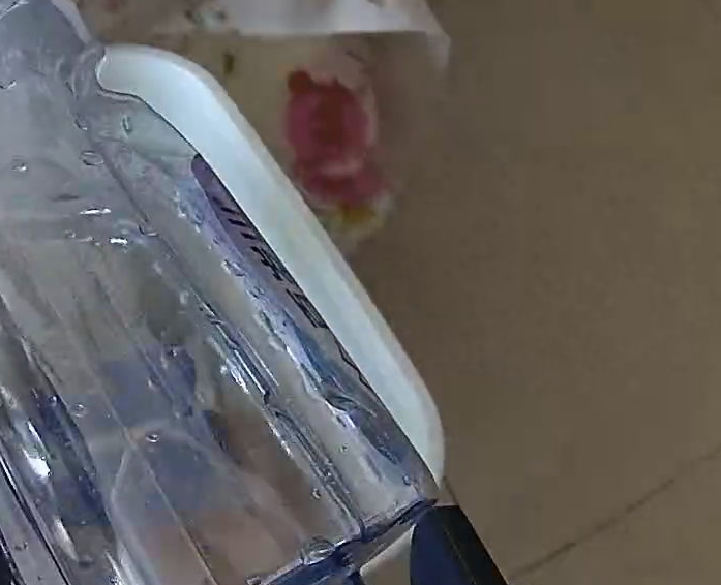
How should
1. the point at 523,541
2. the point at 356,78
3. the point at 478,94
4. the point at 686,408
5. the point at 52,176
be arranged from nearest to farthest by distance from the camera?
the point at 52,176 → the point at 356,78 → the point at 523,541 → the point at 686,408 → the point at 478,94

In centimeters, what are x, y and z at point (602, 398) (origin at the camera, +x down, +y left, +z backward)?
(7.9, -19.0, -54.3)

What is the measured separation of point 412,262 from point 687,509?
0.977ft

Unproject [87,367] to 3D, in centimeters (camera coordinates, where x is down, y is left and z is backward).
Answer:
(1.0, 3.7, -9.6)

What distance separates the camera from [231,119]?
0.269m

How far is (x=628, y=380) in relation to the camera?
555 millimetres

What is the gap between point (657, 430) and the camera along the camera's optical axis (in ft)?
1.785

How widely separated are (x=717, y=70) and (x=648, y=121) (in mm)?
176

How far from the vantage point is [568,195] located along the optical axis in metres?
0.616

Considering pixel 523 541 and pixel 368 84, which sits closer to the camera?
pixel 368 84

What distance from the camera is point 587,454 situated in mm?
521

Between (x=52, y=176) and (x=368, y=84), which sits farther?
(x=368, y=84)

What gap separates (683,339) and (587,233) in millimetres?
124

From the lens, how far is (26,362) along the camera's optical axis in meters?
0.095

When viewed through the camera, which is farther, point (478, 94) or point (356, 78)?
point (478, 94)

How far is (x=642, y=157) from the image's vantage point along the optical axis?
661 millimetres

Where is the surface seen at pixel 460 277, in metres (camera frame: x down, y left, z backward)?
(-0.011, -0.077, -0.556)

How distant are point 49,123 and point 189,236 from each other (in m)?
0.033

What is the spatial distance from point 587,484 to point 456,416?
0.115 meters

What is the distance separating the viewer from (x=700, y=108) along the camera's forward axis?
720 millimetres

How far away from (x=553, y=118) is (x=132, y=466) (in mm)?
626

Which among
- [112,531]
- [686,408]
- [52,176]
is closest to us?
[112,531]

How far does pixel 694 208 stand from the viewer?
654 mm
